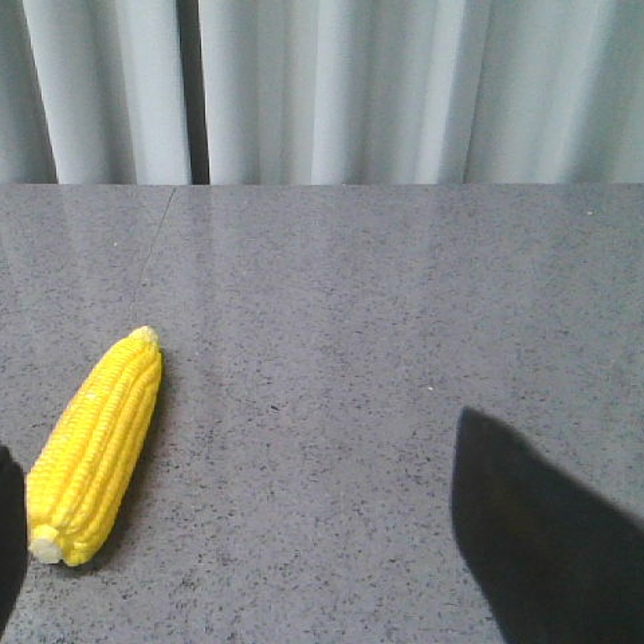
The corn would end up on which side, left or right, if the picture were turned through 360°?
Left.

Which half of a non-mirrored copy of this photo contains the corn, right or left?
Left.

